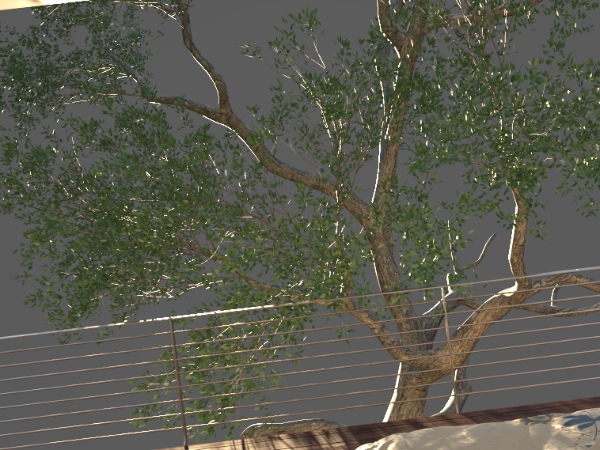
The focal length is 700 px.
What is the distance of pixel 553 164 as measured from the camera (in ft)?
19.3

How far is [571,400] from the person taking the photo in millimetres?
4046

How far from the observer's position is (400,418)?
11.8 meters

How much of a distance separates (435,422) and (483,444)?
6.73 ft

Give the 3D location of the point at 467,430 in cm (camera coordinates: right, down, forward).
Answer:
(53, 65, 219)

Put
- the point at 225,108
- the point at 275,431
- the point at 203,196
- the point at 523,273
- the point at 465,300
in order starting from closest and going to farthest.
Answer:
the point at 203,196 < the point at 523,273 < the point at 225,108 < the point at 275,431 < the point at 465,300

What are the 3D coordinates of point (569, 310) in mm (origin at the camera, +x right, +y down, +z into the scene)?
(5250, 1679, 13234)

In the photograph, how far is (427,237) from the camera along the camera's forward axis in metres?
7.11

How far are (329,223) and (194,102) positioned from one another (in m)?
4.80

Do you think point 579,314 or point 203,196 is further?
point 579,314

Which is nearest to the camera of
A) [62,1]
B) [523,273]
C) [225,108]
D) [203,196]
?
[62,1]

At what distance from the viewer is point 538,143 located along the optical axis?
288 inches

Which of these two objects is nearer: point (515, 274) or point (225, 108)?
point (515, 274)

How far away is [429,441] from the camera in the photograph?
2.13 meters

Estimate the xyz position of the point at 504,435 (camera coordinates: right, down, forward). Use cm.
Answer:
(63, 65, 212)

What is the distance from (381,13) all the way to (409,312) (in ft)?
16.8

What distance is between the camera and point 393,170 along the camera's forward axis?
12.2m

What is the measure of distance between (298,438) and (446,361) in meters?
7.23

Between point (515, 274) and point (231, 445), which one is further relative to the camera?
point (515, 274)

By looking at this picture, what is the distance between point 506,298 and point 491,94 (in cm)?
382

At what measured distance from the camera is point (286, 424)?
12.3 metres

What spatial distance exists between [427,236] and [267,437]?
3.44m

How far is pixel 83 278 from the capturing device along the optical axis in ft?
29.3
